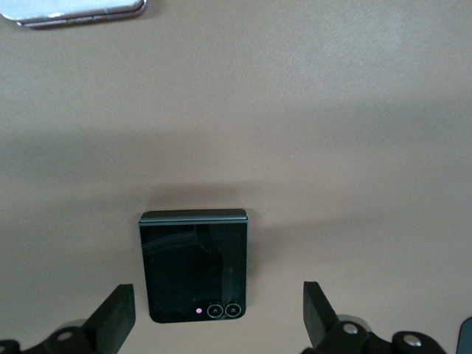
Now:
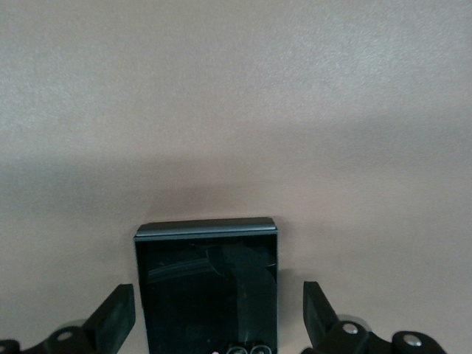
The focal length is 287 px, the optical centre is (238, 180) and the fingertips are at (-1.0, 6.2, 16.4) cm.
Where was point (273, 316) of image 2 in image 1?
[243, 281]
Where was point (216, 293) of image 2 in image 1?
[200, 265]
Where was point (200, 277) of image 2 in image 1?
[189, 253]
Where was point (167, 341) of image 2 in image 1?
[162, 300]
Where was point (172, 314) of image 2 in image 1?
[167, 280]
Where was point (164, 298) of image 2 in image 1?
[161, 268]
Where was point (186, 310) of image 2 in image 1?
[177, 277]
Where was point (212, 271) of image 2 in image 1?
[198, 245]
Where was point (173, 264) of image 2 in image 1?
[167, 236]
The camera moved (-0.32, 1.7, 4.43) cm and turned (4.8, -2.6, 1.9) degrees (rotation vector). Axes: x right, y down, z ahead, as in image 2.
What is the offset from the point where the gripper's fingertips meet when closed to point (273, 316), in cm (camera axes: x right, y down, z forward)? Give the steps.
Same point in image 1: (243, 281)
Lens distortion: small
With the camera's turn undone = (243, 281) rotated by (-4.8, 2.6, -1.9) degrees = (260, 309)
Disparity in x = 260 - 273 = -13 px
Pixels from centre = 260 - 238 = 22 px
Depth = (focal length * move right - pixels from centre * move ahead) / disparity = (287 * (-0.32) - 22 * 4.43) / (-13) = (-91.84 - 97.46) / (-13) = -189.3 / (-13) = 14.6 cm
Right of the camera = (x - centre x) * depth / focal length = (273 - 238) * 14.6 / 287 = 1.8 cm
Down from the camera = (y - centre y) * depth / focal length = (316 - 180) * 14.6 / 287 = 6.9 cm
From the fingertips = (right, down, depth) - fingertips = (1.8, 6.9, 14.6) - (-1.0, 6.2, 16.4) = (2.8, 0.7, -1.8) cm
Between the fingers? maybe
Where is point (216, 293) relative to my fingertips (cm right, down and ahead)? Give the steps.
Same point in image 1: (200, 265)
Lens distortion: small
With the camera's turn undone = (200, 265) rotated by (-4.8, 2.6, -1.9) degrees = (216, 292)
Disparity in y = 292 - 293 = -1 px, too small to triangulate
Estimated depth ≈ 14.9 cm
Right of the camera = (x - centre x) * depth / focal length = (216 - 238) * 14.9 / 287 = -1.1 cm
Down from the camera = (y - centre y) * depth / focal length = (293 - 180) * 14.9 / 287 = 5.9 cm
From the fingertips = (right, down, depth) - fingertips = (-1.1, 5.9, 14.9) - (-1.0, 6.2, 16.4) = (-0.1, -0.3, -1.5) cm
Between the fingers? yes
